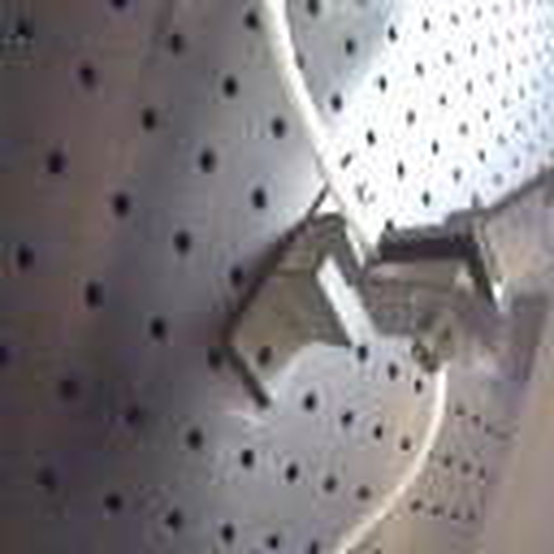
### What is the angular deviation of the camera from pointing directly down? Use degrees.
About 36°

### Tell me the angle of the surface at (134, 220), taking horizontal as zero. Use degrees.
About 0°

